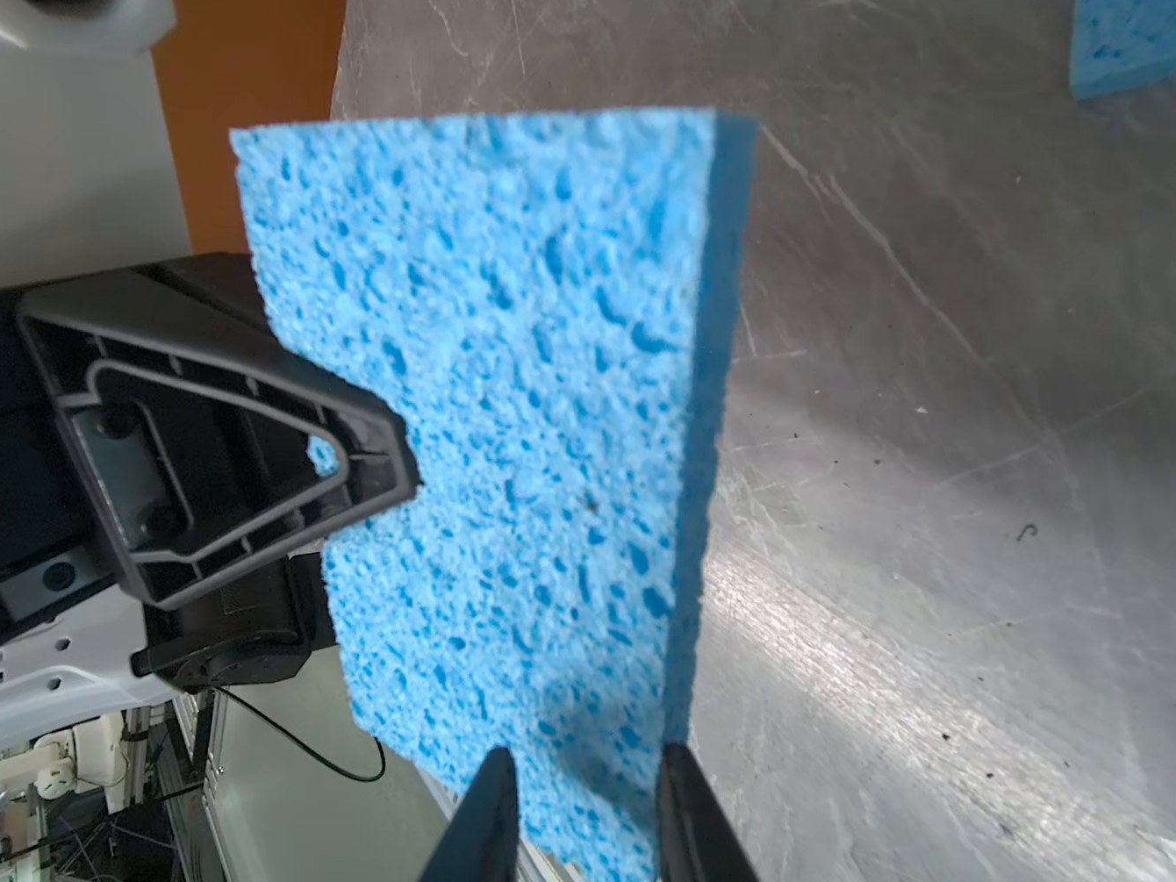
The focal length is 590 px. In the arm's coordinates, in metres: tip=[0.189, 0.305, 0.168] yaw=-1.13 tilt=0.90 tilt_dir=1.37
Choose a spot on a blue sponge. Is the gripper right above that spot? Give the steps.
Blue sponge: pixel (497, 267)
Spot straight below the gripper: (601, 764)
Offset right in the picture ≈ 0.002 m
Offset up in the picture ≈ 0.073 m
Picture right, in the arm's axes = (cos(yaw), sin(yaw)) = (cos(-1.13), sin(-1.13)) = (0.427, -0.904)
Picture up, in the arm's axes = (-sin(yaw), cos(yaw)) = (0.904, 0.427)
Move = offset right * picture right + offset up * picture up = 0.002 * (0.427, -0.904) + 0.073 * (0.904, 0.427) = (0.067, 0.029) m
New position = tip + move = (0.189, 0.305) + (0.067, 0.029) = (0.256, 0.334) m
Length of the move = sqrt(0.067^2 + 0.029^2) = 0.073 m
Lined up (within 0.02 m)? 0.073 >= 0.02, so no
